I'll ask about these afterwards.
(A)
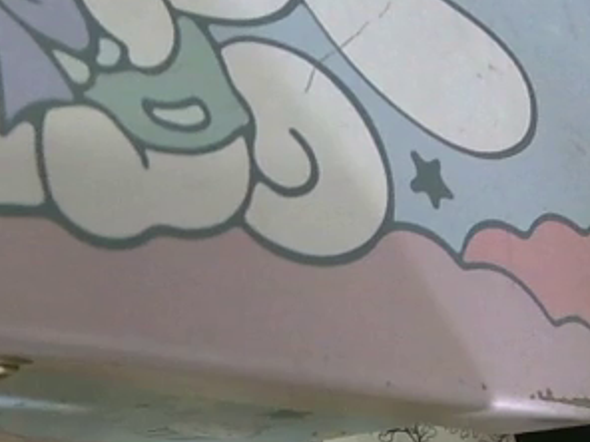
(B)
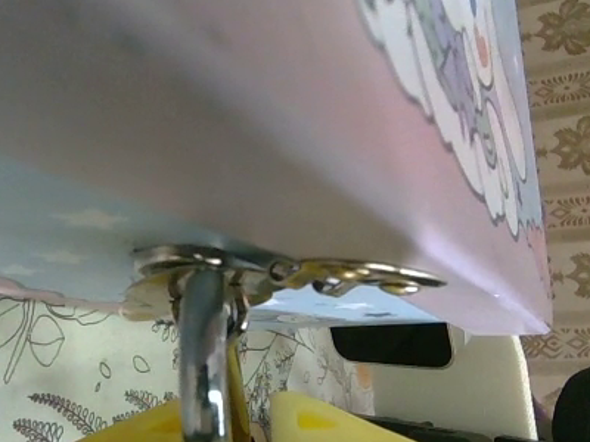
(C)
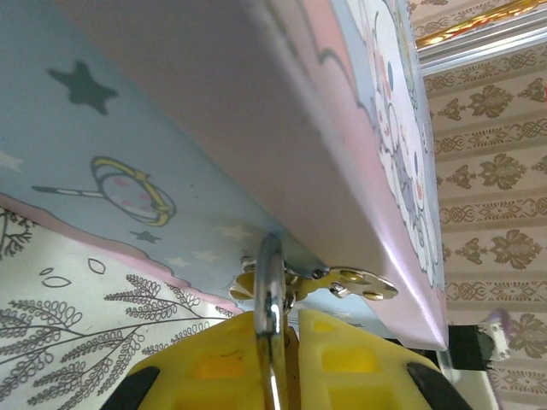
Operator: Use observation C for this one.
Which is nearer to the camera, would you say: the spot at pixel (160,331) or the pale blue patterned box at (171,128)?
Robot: It looks like the pale blue patterned box at (171,128) is nearer.
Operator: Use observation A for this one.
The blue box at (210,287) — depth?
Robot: Maybe 2 inches.
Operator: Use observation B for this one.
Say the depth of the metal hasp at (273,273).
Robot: Close to 3 inches.
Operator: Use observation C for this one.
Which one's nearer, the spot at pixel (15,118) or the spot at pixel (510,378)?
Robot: The spot at pixel (15,118) is nearer.
